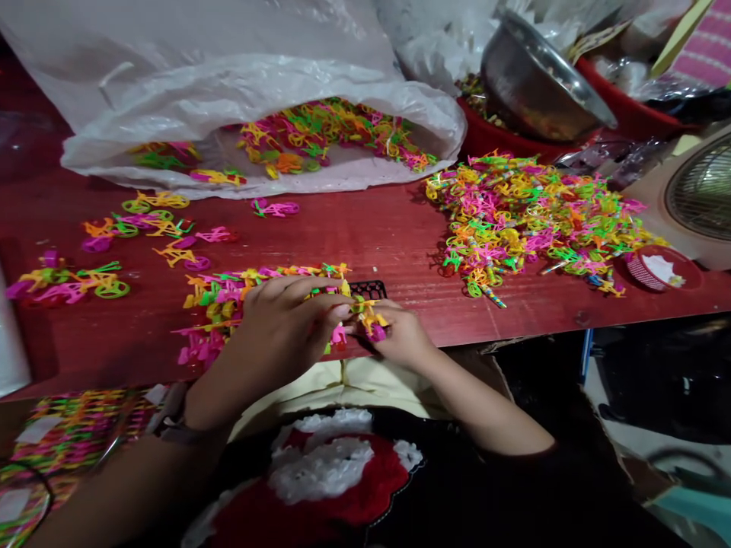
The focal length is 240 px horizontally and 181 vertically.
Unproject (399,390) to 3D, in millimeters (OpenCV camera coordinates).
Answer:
(58, 252, 384)

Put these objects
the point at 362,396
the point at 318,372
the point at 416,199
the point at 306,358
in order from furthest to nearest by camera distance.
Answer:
1. the point at 416,199
2. the point at 318,372
3. the point at 362,396
4. the point at 306,358

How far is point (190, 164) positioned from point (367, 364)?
0.58 m

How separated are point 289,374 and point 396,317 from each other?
5.37 inches

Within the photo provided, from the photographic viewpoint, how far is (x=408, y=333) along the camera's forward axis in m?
0.29

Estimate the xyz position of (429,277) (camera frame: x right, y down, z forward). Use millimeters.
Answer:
(116, 8, 410)

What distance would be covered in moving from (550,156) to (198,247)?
78.4cm

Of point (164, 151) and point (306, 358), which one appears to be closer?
point (306, 358)

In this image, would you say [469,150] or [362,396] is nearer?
[362,396]

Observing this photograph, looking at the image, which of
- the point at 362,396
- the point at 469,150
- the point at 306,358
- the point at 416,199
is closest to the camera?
the point at 306,358

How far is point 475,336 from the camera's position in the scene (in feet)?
1.17

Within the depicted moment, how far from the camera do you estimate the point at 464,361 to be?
0.70 meters

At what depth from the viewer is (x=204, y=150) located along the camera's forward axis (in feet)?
1.76

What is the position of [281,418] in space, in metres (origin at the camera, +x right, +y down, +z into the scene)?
(-0.121, 0.285, 0.379)

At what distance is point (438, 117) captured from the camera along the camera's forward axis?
0.43 metres

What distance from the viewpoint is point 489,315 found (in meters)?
0.38

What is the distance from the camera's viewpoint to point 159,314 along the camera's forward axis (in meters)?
0.37

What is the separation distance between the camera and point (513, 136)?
45.5 cm

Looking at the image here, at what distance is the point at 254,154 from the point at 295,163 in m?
0.08

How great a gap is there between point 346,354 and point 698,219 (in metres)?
0.82

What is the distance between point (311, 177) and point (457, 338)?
49.0 centimetres

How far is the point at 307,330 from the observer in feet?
0.72

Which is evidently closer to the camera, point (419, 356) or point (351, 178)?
point (419, 356)
